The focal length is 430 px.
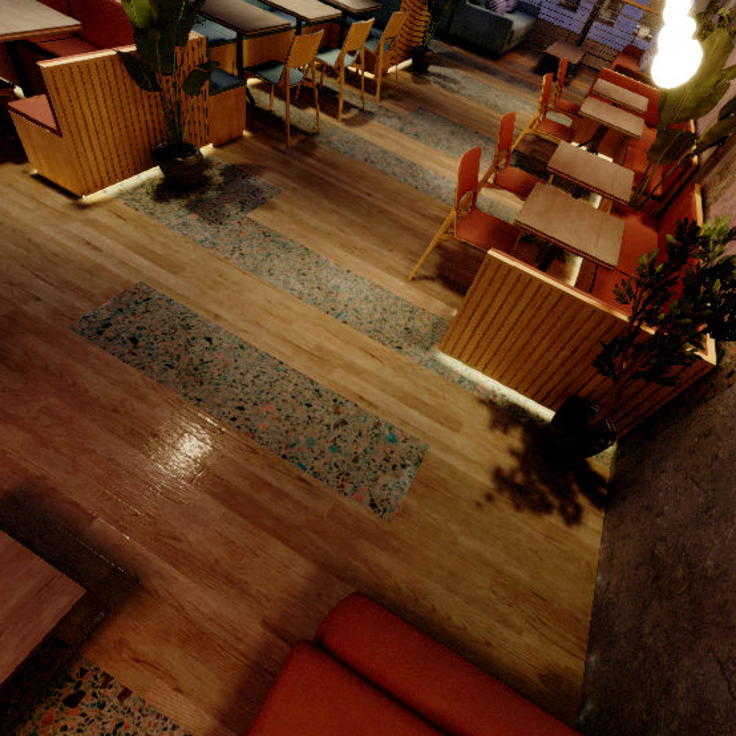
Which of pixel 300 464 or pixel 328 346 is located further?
pixel 328 346

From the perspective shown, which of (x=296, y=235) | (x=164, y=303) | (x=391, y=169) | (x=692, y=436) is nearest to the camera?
(x=692, y=436)

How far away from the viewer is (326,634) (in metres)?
1.25

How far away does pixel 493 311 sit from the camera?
2367 mm

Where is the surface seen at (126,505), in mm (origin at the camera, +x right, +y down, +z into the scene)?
(-1027, 588, 1821)

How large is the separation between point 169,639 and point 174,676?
0.40ft

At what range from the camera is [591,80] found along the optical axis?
8.35m

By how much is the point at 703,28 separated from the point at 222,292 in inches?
255

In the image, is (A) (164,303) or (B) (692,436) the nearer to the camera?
(B) (692,436)

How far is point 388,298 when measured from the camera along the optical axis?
9.90ft

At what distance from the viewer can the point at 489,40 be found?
7.50m

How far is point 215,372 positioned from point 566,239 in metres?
2.15

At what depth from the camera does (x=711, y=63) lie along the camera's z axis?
10.5 ft

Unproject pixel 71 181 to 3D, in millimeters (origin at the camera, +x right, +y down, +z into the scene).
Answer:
(-1998, -1255, 2920)

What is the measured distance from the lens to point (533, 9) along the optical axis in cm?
864

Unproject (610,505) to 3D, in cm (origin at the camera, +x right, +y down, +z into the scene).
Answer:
(132, 75, 227)

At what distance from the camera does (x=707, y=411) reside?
1.92 meters

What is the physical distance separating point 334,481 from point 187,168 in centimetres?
253

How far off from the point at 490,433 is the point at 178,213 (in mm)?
2648

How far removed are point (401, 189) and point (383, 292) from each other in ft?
5.02

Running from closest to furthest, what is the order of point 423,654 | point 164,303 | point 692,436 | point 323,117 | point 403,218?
point 423,654 < point 692,436 < point 164,303 < point 403,218 < point 323,117

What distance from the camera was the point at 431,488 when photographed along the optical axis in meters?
2.16

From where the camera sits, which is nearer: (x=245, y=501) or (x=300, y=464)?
(x=245, y=501)
